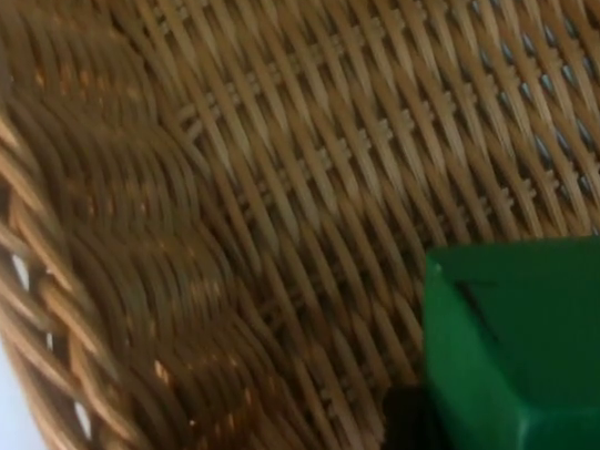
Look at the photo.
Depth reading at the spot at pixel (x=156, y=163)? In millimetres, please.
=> 148
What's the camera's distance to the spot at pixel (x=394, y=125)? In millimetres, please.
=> 158
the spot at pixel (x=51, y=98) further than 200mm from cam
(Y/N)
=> N
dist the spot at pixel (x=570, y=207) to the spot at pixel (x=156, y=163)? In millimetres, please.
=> 93
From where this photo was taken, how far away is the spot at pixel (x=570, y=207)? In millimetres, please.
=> 155
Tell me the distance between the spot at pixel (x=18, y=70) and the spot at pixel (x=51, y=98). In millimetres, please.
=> 8
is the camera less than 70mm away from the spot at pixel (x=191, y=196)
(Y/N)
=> N
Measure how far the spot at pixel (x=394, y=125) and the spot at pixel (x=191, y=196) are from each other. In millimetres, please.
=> 49
